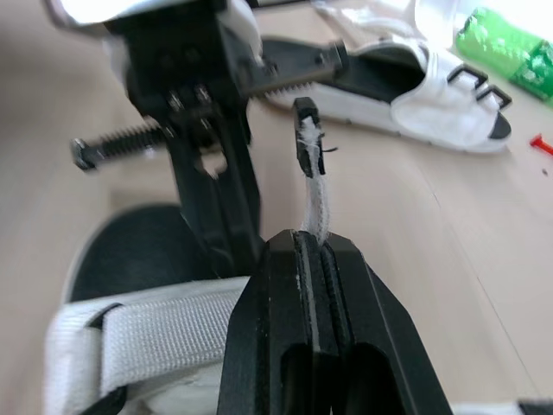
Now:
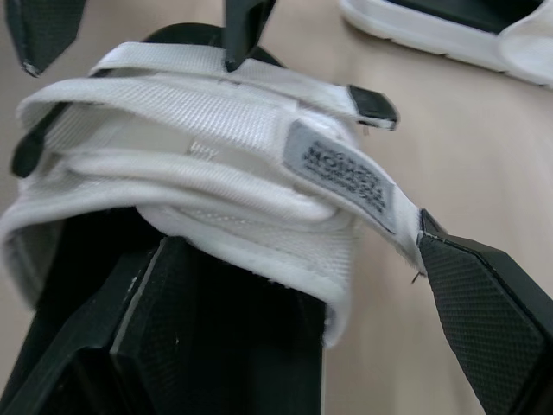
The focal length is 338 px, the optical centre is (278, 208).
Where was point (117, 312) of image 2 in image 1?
on the gripper
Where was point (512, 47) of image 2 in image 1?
[402, 114]
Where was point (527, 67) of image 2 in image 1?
[415, 130]
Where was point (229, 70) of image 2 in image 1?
moved
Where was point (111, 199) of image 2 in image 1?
out of view
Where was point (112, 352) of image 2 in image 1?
on the gripper
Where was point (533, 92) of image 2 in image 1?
[421, 149]
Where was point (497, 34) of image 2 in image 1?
[389, 102]
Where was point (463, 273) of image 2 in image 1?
on the gripper
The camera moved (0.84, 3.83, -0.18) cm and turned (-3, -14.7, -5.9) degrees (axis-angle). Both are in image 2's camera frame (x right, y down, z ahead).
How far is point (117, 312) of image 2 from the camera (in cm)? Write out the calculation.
Match in image 1: it moves with the camera, so can't triangulate
Depth by eye ≈ 5.9 cm
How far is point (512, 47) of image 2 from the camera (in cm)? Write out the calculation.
Match in image 1: (402, 114)
Lens distortion: small
Without the rotation = (402, 114) rotated by (3, 14.7, 5.9) degrees = (529, 99)
Disparity in y = 99 - 47 = 52 px
Pixels from centre = 99 - 208 = -109 px
Depth = (focal length × move down - pixels from centre × move ahead) / disparity = (338 × 3.83 - (-109) × (-0.18)) / 52 = (1294.54 - 19.62) / 52 = 1274.92 / 52 = 24.5 cm
